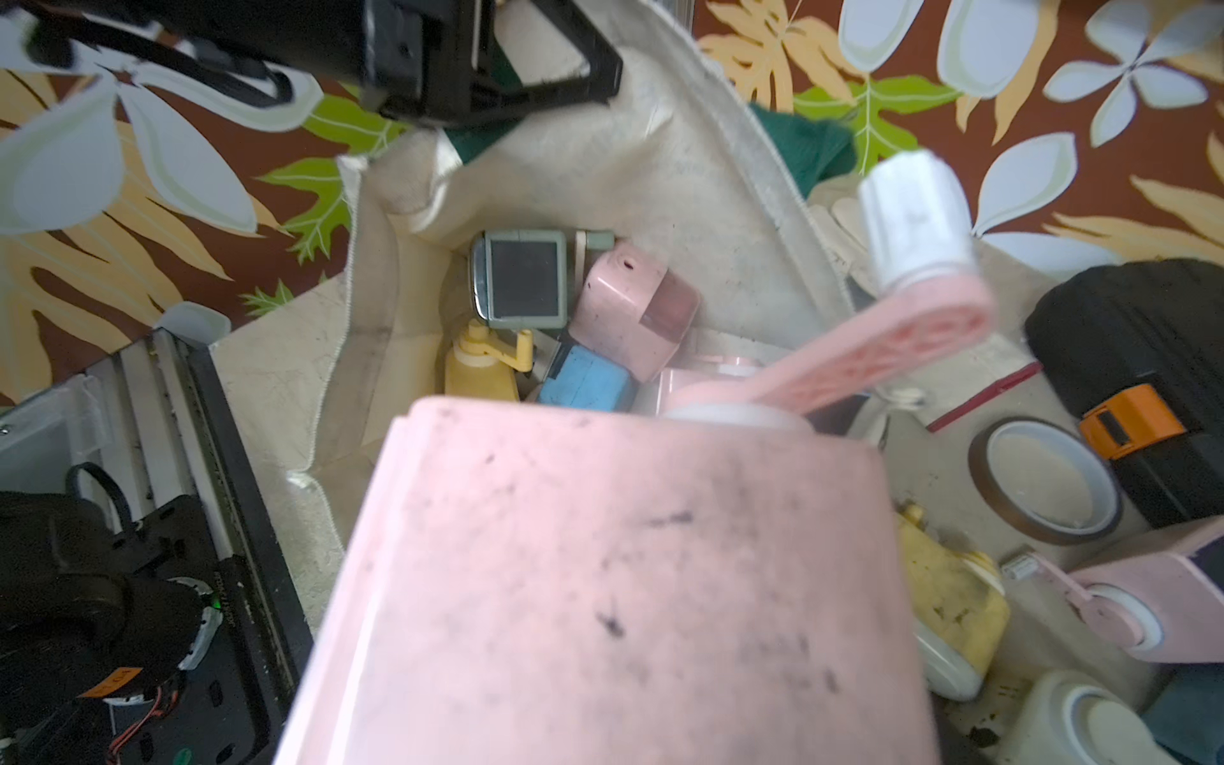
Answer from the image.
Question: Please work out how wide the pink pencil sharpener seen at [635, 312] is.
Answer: 3.0 inches

